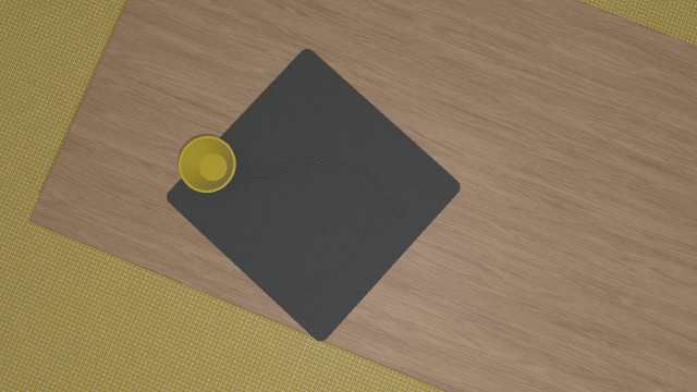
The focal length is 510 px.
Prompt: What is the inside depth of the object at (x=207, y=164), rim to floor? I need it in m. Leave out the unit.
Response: 0.042

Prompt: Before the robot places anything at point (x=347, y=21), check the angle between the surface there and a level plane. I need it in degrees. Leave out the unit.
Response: 0

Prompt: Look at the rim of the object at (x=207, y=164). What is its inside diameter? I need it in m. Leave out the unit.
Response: 0.096

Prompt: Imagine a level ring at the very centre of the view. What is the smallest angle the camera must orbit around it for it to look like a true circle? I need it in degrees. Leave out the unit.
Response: 4

